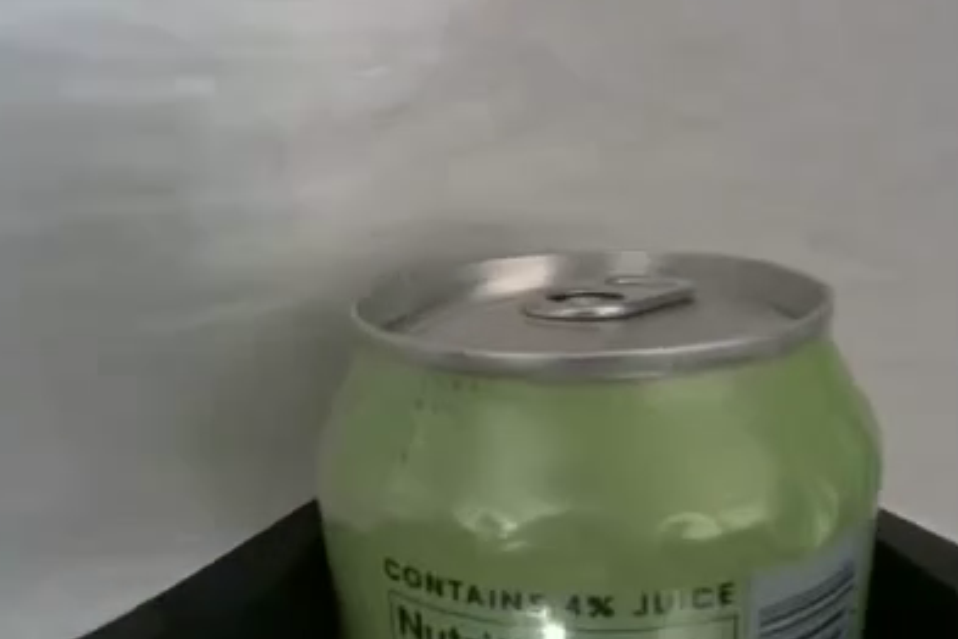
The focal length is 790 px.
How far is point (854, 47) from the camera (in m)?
0.150
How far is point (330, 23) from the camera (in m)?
0.105
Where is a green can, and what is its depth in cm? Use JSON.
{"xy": [598, 554], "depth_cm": 6.7}
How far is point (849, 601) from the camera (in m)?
0.078
